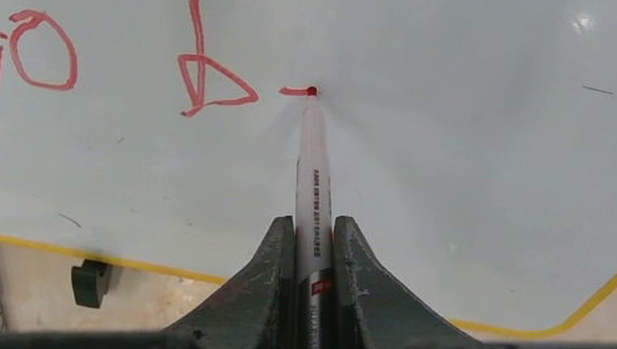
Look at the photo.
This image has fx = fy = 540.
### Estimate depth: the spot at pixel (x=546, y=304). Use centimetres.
27.5cm.

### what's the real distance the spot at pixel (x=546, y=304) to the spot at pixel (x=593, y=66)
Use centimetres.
15.2cm.

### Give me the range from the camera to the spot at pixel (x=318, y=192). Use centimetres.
15.0cm.

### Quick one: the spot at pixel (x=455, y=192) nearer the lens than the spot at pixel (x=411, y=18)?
No.

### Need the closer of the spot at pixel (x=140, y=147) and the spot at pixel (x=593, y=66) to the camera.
The spot at pixel (x=593, y=66).

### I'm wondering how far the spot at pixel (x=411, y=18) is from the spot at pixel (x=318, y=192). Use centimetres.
6.2cm.

